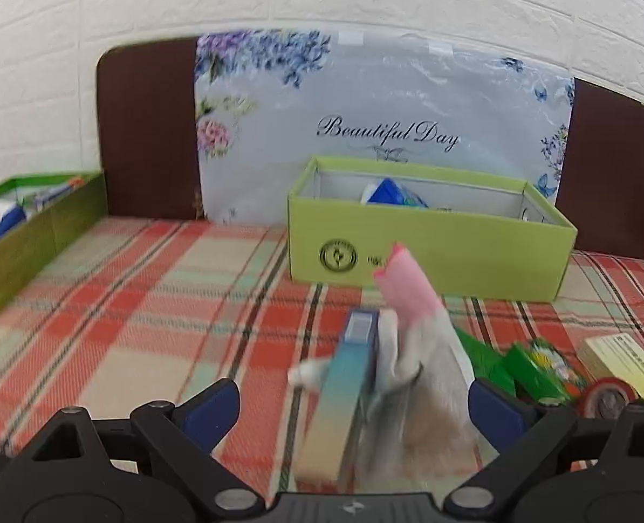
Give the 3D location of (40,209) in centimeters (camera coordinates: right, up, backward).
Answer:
(-33.5, 6.6, -38.8)

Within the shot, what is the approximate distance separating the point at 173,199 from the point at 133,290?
19.9 centimetres

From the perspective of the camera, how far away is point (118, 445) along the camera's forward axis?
0.083 metres

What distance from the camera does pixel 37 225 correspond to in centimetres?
38.1

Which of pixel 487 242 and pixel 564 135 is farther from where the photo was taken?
pixel 564 135

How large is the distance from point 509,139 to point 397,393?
0.373 metres

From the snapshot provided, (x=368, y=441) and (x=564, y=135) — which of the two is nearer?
(x=368, y=441)

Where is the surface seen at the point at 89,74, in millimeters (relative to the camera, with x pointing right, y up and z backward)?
(-348, 279, -473)

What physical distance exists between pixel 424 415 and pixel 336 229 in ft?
0.637

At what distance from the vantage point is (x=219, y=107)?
1.525 ft

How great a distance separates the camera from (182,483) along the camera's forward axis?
6.4 centimetres

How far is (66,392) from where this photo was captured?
0.248m

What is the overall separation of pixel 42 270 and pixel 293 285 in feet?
1.019

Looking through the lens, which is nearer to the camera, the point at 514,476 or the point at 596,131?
the point at 514,476

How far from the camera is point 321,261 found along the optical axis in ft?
1.242

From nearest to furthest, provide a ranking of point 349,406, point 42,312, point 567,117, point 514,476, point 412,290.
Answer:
point 514,476 → point 349,406 → point 412,290 → point 42,312 → point 567,117

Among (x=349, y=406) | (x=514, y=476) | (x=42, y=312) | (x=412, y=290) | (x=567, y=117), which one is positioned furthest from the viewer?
(x=567, y=117)

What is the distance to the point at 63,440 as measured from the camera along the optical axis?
0.251 feet

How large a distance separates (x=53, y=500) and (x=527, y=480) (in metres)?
0.087

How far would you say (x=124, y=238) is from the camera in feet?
1.564

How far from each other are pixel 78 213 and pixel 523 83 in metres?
0.601

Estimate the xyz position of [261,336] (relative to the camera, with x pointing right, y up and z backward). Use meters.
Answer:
(-0.050, -0.061, -0.322)

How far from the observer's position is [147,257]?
1.420 feet
